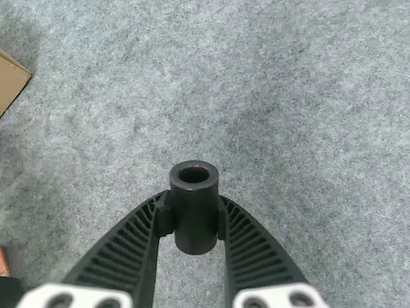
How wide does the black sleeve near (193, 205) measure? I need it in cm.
2.6 centimeters
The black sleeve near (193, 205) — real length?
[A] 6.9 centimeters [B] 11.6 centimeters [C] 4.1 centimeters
[C] 4.1 centimeters
